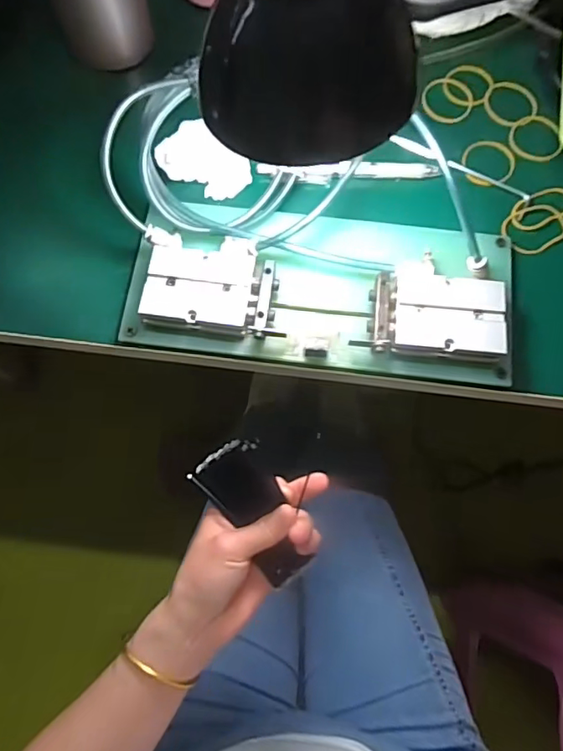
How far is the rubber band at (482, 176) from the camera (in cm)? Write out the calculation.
Opposite edges: (461, 162), (515, 162)
Physical size ~ 4.5 cm
Size in pixels = 515 - 461 = 54 px
Focal length ~ 530 px
Distance from the camera = focal length * physical size / size in pixels = 530 * 4.5 / 54 = 44.2 cm
